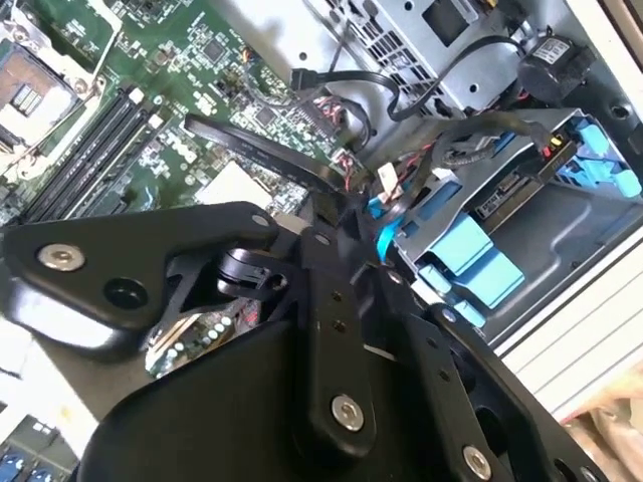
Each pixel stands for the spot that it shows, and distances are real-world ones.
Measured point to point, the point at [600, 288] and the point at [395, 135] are 274 mm apart.
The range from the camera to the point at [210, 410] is 61 mm.
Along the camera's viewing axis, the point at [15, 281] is 61 mm out.
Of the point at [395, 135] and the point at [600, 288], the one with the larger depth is the point at [600, 288].
